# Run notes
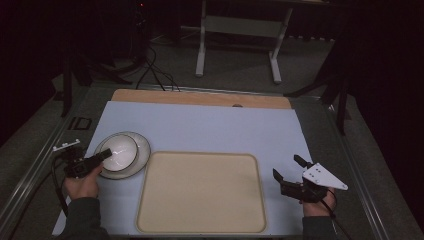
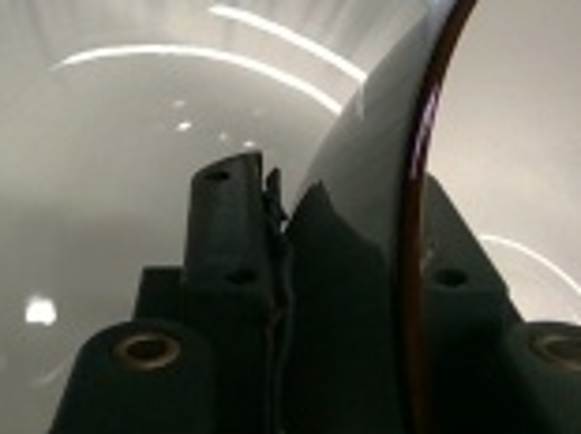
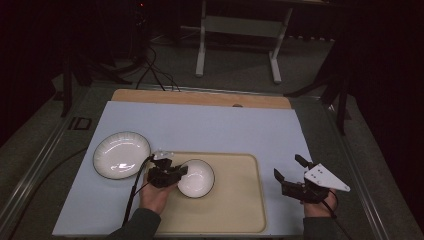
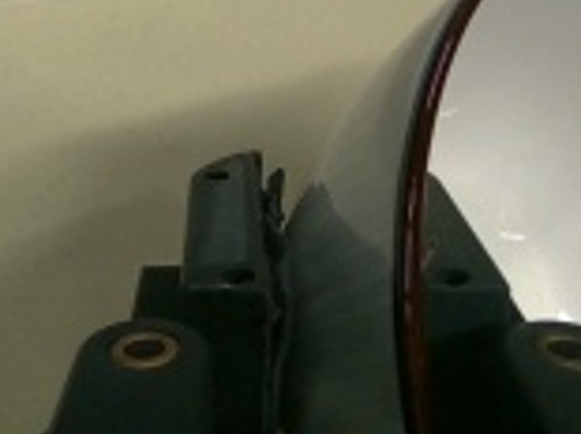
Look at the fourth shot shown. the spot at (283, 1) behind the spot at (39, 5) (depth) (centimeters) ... 2.7
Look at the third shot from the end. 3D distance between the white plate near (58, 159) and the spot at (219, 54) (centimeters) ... 5.1
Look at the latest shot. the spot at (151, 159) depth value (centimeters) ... 15.2
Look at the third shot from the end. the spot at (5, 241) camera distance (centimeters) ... 14.1
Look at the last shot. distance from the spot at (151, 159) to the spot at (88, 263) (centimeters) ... 2.5
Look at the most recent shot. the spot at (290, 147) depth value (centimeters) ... 16.7
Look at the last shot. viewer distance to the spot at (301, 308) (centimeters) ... 9.1
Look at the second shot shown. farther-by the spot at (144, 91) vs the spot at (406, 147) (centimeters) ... 9.0
